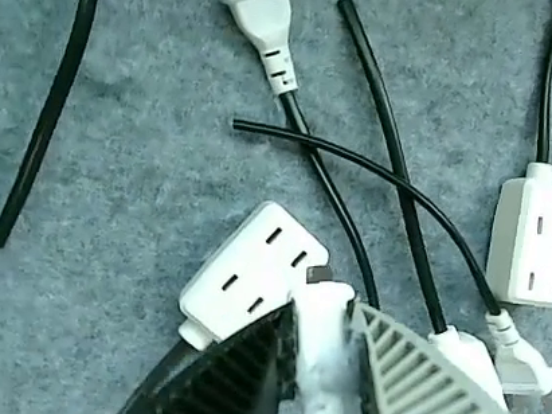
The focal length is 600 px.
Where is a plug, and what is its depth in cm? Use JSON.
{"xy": [321, 351], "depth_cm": 12.5}
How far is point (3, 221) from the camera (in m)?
0.197
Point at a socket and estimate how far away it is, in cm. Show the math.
Location: (250, 266)
Opposite edges: (187, 340), (301, 226)
Apparent span = sqrt((301 - 187)^2 + (340 - 226)^2) = 161 px
Actual span ≈ 5.7 cm
Distance from the camera = focal length * actual span / apparent span = 600 * 5.7 / 161 = 21.2 cm
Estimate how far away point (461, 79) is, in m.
0.243
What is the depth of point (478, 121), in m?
0.247
